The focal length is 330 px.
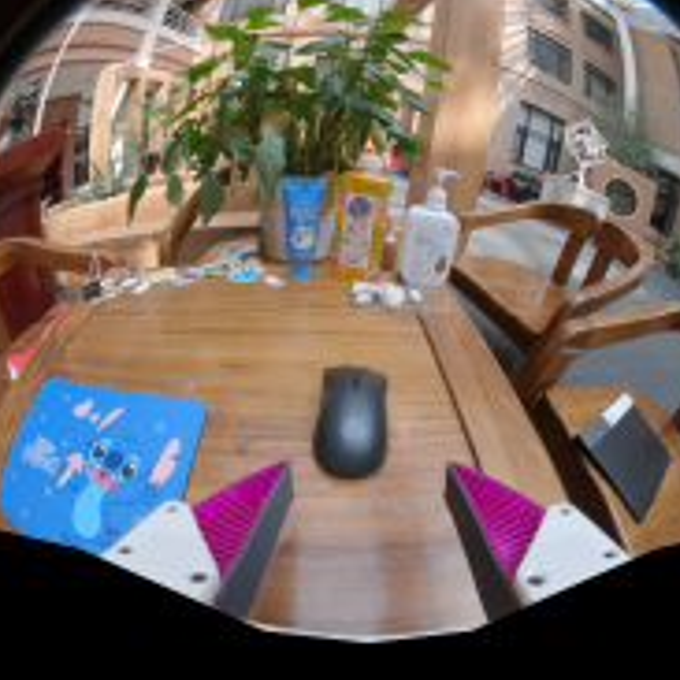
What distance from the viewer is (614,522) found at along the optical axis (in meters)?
0.31

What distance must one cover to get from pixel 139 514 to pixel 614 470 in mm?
679

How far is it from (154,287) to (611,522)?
2.848ft

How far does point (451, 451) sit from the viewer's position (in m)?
0.27

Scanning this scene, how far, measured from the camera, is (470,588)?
0.16m

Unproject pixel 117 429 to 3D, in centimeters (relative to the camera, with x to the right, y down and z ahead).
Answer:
(-21.8, 8.3, 24.9)

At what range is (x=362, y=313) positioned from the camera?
0.45 meters

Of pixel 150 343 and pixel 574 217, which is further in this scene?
pixel 574 217

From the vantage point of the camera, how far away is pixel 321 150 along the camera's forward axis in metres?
0.79

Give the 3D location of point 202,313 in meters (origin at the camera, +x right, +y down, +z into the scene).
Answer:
(-0.192, -0.037, 0.423)

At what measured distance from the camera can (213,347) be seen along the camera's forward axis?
366 mm

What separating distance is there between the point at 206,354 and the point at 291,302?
153 millimetres

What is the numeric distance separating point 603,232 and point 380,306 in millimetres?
1099

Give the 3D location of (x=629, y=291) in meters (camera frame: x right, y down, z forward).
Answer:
(0.897, -0.162, 0.698)

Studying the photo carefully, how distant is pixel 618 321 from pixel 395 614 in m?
0.73

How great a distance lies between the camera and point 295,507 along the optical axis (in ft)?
0.72

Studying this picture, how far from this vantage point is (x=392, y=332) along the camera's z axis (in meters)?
0.42

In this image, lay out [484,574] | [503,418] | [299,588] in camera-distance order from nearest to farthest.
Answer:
1. [484,574]
2. [299,588]
3. [503,418]

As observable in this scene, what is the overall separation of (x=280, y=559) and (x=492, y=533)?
0.16 metres

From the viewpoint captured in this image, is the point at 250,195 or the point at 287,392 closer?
the point at 287,392

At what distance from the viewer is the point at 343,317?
17.30 inches

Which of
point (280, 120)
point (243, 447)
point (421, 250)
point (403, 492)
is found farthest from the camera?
point (280, 120)
